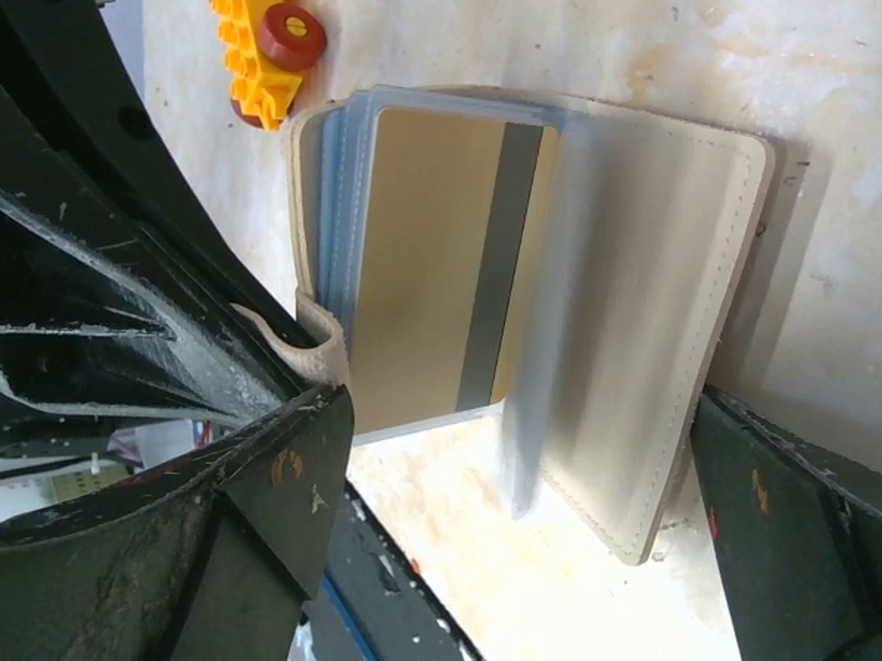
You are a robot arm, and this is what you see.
By how much, and which way, is the yellow toy at (x=273, y=36) off to the side of the gripper? Use a full sentence.
=> The side-to-side move that centers the gripper on the yellow toy at (x=273, y=36) is 10.7 centimeters to the left.
Tool tip moves 28 centimeters along its heading. Still short of the yellow toy at (x=273, y=36) afterwards? Answer yes or no.
=> No
